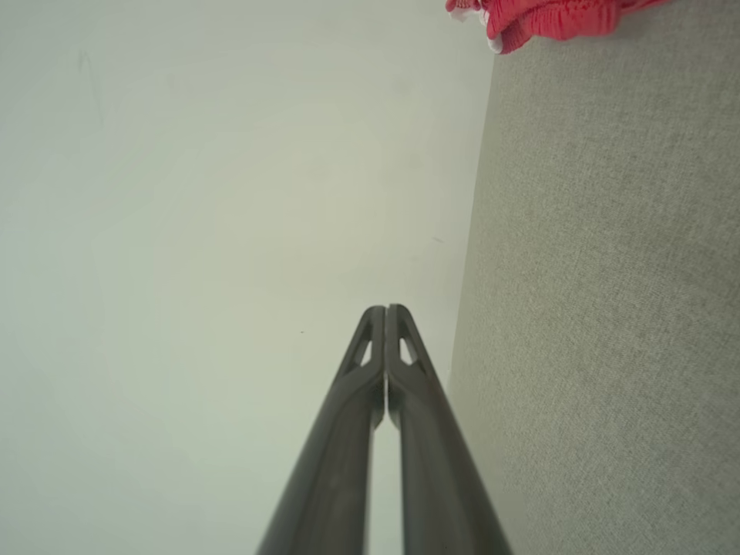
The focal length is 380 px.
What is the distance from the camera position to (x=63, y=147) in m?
0.42

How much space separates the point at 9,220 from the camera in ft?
1.45

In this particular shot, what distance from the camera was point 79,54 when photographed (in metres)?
0.40

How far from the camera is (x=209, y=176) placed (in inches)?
16.66

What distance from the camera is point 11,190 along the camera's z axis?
43.6cm

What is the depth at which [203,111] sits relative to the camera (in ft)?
1.36

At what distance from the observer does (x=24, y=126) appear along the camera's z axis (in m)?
0.42

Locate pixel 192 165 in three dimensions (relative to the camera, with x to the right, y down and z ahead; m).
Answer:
(-0.186, -0.117, 0.419)

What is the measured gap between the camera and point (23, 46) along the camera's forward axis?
39.3 cm

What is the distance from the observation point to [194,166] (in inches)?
16.52
